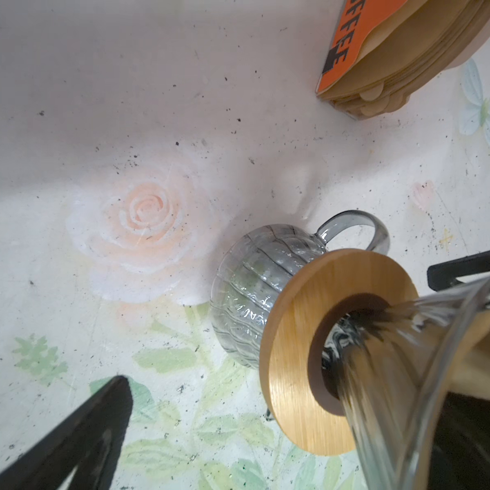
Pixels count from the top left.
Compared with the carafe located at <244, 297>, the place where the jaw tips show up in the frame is lower.
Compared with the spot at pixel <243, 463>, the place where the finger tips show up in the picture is higher.
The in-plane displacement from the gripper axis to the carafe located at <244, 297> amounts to 1 cm to the left and 3 cm down.
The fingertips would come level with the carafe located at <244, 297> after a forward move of 8 cm.
